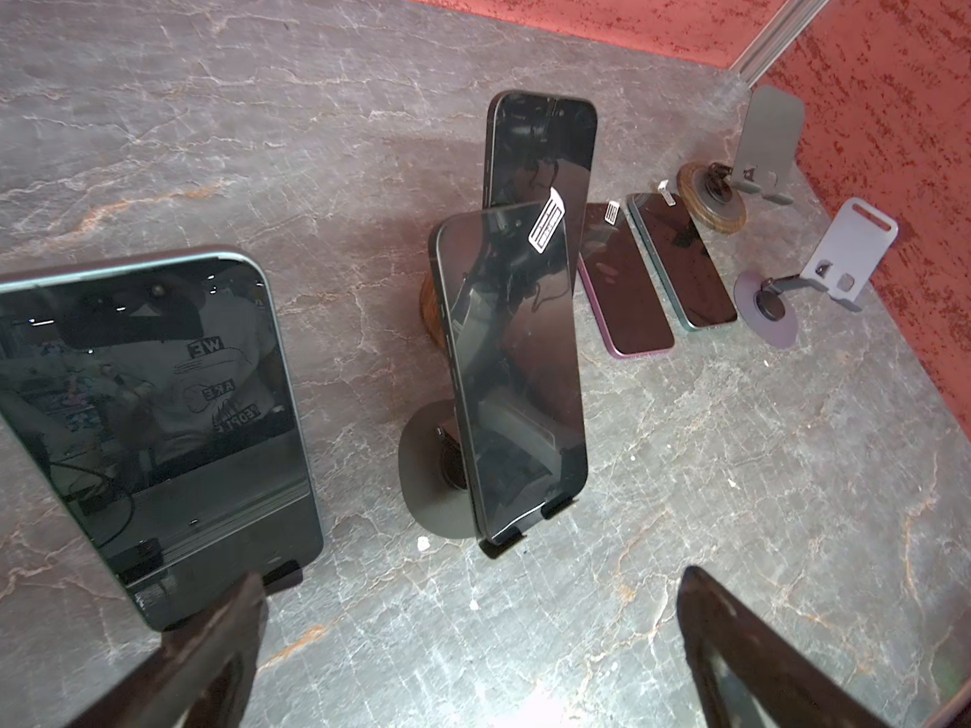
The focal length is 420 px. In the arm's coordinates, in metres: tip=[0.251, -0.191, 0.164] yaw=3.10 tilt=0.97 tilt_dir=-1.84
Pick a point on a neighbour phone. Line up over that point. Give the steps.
Neighbour phone: pixel (135, 430)
Spot straight below the gripper: (375, 587)
Offset right in the picture ≈ -0.091 m
Offset up in the picture ≈ 0.042 m
Picture right, in the arm's axes = (cos(yaw), sin(yaw)) = (cos(3.10), sin(3.10)) = (-0.999, 0.042)
Picture up, in the arm's axes = (-sin(yaw), cos(yaw)) = (-0.042, -0.999)
Move = offset right × picture right + offset up × picture up = -0.091 × (-0.999, 0.042) + 0.042 × (-0.042, -0.999) = (0.089, -0.046) m
New position = tip + move = (0.251, -0.191) + (0.089, -0.046) = (0.340, -0.237) m
Length of the move = √(0.089² + (-0.046)²) = 0.100 m
Already lined up (within 0.02 m)? 0.100 ≥ 0.02, so no
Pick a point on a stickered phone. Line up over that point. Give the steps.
Stickered phone: pixel (512, 373)
Spot straight below the gripper: (375, 587)
Offset right in the picture ≈ 0.042 m
Offset up in the picture ≈ 0.082 m
Picture right, in the arm's axes = (cos(yaw), sin(yaw)) = (cos(3.10), sin(3.10)) = (-0.999, 0.042)
Picture up, in the arm's axes = (-sin(yaw), cos(yaw)) = (-0.042, -0.999)
Move = offset right × picture right + offset up × picture up = 0.042 × (-0.999, 0.042) + 0.082 × (-0.042, -0.999) = (-0.045, -0.080) m
New position = tip + move = (0.251, -0.191) + (-0.045, -0.080) = (0.206, -0.271) m
Length of the move = √((-0.045)² + (-0.080)²) = 0.092 m
Already lined up (within 0.02 m)? 0.092 ≥ 0.02, so no
